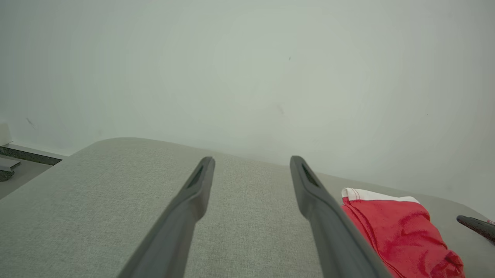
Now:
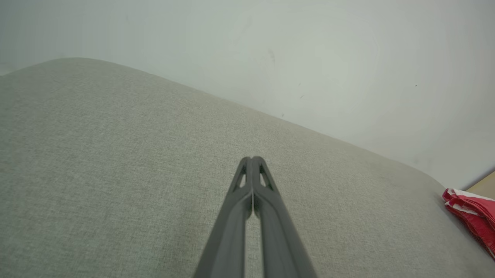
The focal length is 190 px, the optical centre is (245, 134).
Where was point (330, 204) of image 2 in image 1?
hidden
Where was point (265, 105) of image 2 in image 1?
[280, 152]
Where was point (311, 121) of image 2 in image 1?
[329, 162]
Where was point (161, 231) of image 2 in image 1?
out of view
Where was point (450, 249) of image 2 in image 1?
out of view
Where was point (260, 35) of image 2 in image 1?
[266, 93]
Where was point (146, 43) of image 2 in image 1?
[169, 112]
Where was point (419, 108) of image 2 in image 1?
[438, 135]
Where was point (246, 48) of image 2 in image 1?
[256, 105]
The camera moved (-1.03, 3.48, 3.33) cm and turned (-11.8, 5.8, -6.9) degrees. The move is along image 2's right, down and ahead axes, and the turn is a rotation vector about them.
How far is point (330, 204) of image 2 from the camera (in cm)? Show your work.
Same point in image 1: hidden, so can't triangulate
Estimated depth ~ 22.8 cm
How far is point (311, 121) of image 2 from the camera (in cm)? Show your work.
Same point in image 1: (329, 162)
Lens distortion: small
Corrected for the turn = (329, 162) rotated by (11.8, -5.8, 6.9) degrees = (305, 131)
Shift in y = 131 - 121 = 10 px
Pixels from centre = 131 - 134 = -3 px
Depth = (focal length * move down - pixels from centre * move ahead) / shift = (190 * 3.48 - (-3) * 3.33) / 10 = (661.2 - (-9.99)) / 10 = 671.19 / 10 = 67.1 cm
